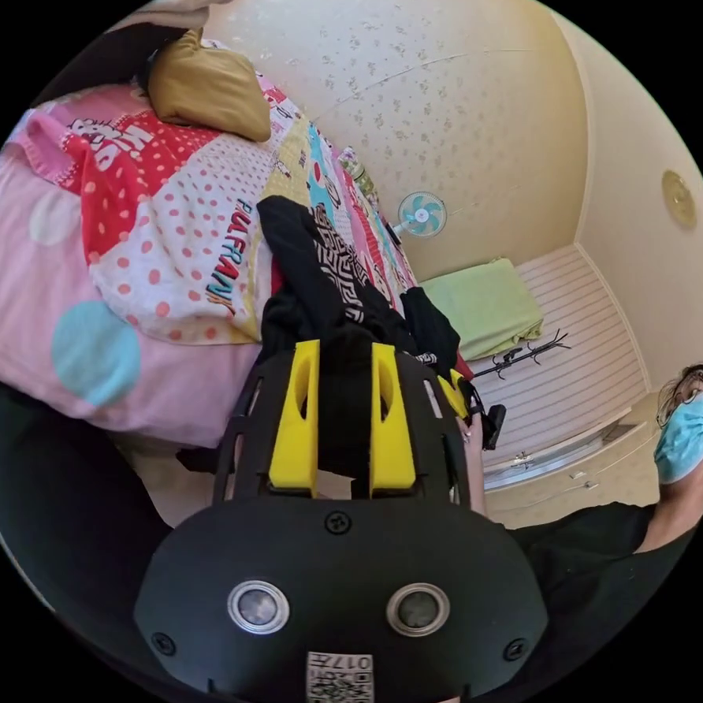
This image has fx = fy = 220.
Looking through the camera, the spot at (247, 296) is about 19 cm away.
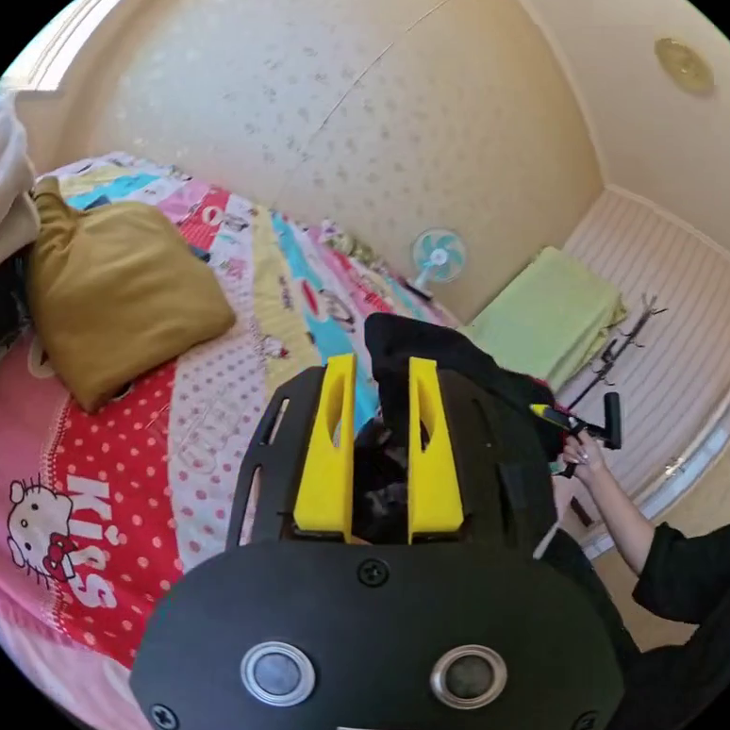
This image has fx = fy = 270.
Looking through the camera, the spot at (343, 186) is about 136 cm away.
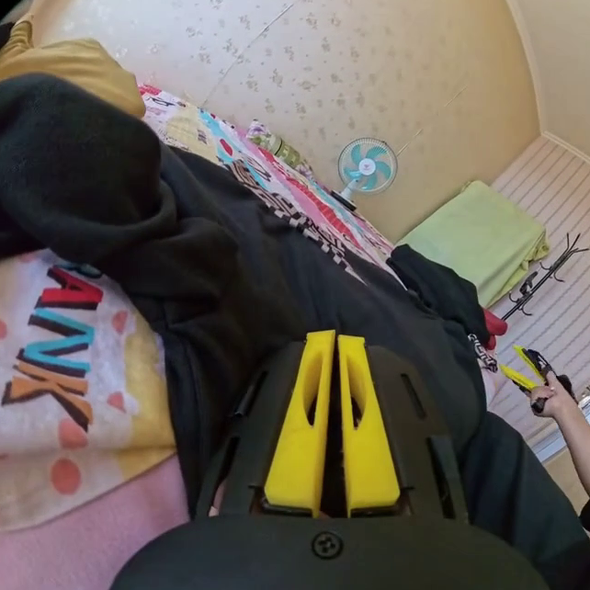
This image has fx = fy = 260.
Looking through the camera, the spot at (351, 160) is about 165 cm away.
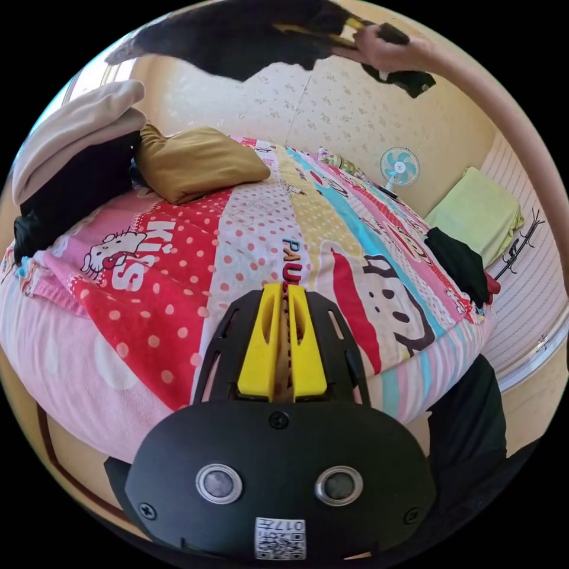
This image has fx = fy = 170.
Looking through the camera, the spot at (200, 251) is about 17 cm away.
